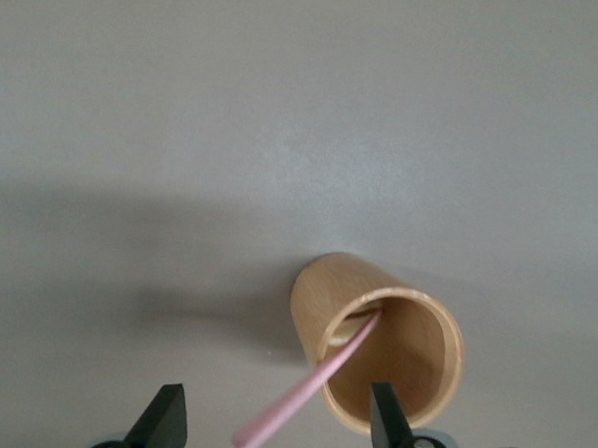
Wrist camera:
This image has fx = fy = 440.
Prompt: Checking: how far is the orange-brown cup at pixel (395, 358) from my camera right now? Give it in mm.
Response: 277mm

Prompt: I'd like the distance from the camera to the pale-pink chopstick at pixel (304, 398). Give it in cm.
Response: 19.1cm

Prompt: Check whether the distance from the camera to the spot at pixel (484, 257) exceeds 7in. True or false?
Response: True

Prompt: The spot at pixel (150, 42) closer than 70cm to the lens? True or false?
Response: True

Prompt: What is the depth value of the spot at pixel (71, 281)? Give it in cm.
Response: 31.8cm

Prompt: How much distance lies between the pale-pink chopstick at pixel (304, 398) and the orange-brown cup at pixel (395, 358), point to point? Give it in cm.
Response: 10.5cm

